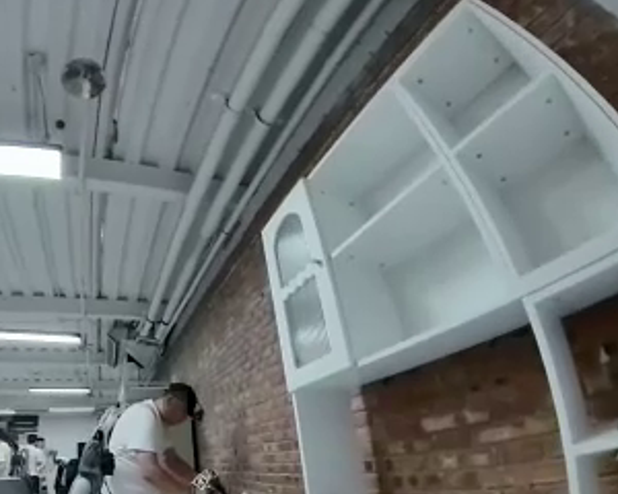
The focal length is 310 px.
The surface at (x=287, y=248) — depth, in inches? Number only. 41.7
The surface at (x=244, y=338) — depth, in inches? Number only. 73.9
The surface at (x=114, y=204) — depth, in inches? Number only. 80.2
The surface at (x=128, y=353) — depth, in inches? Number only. 120.1
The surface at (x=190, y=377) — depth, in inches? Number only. 104.3
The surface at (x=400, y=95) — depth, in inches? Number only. 31.8
